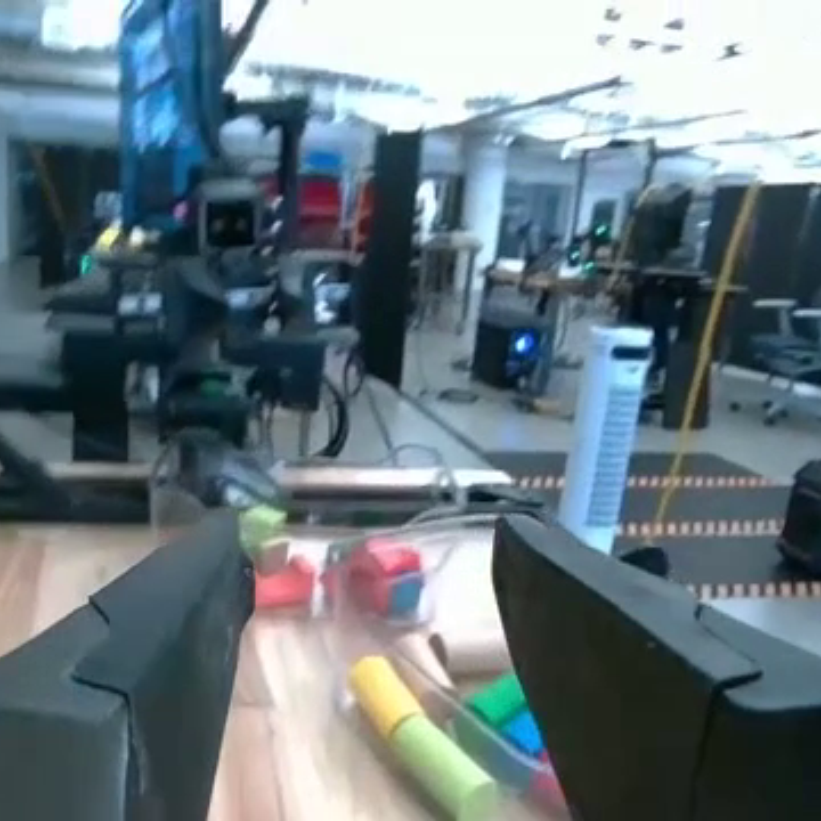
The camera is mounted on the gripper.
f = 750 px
<question>pointing at the green block at x=498, y=703: required horizontal and vertical move
1: 11.0 cm to the right and 28.2 cm up
2: 11.0 cm to the left and 28.2 cm up
3: 11.0 cm to the left and 28.2 cm down
4: 11.0 cm to the right and 28.2 cm down</question>
<answer>4</answer>
<question>Along the tool's pointing axis, how far past the tip is the green block at x=498, y=703?
1: 27.9 cm
2: 6.0 cm
3: 60.0 cm
4: 12.9 cm</question>
<answer>1</answer>
